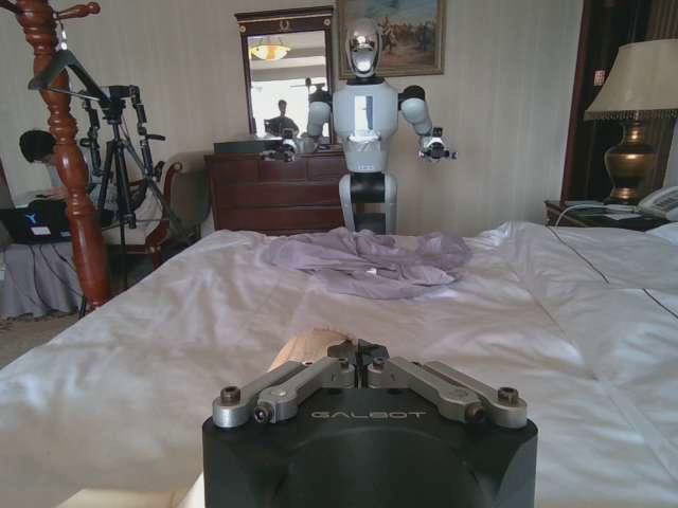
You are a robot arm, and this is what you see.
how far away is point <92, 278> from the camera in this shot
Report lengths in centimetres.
129.6 centimetres.

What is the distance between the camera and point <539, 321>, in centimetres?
82.8 centimetres.

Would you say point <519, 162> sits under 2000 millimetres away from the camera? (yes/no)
No.

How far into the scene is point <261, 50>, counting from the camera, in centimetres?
319.3 centimetres.

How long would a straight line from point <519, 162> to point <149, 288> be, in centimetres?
303.8 centimetres.

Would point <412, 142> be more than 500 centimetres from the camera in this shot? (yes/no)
No.

